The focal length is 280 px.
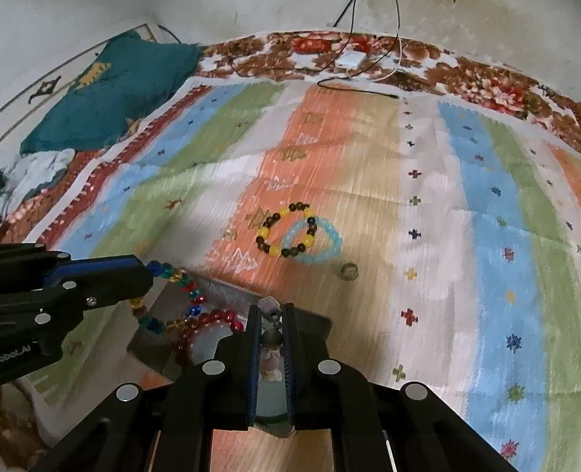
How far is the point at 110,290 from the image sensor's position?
0.12 metres

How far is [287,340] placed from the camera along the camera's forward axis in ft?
0.31

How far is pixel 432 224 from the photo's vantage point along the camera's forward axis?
323 millimetres

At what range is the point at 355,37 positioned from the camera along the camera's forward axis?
0.78 m

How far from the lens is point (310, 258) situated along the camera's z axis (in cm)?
30.8

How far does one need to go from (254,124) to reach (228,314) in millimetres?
401

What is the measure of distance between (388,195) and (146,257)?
33.2cm

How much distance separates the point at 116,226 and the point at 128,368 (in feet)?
0.76

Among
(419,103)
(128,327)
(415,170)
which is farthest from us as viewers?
(419,103)

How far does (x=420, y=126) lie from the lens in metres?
0.49

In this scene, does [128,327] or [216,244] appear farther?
[216,244]

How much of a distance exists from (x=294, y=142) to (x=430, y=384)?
0.41 meters

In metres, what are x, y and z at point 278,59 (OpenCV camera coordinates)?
(-0.029, -0.567, 0.766)

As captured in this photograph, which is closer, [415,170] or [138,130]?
[415,170]

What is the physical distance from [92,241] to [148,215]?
10.5 cm

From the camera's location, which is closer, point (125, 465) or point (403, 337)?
point (125, 465)

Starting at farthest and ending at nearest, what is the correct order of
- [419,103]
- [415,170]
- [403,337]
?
[419,103], [415,170], [403,337]

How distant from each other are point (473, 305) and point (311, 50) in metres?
0.89

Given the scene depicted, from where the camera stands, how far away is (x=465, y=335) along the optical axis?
0.746 ft

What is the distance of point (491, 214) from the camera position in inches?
12.66

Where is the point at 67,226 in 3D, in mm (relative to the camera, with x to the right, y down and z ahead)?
(-394, -23, 378)

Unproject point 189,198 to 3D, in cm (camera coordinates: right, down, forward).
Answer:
(-14.8, -5.6, 39.2)

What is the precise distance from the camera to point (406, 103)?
1.821 ft
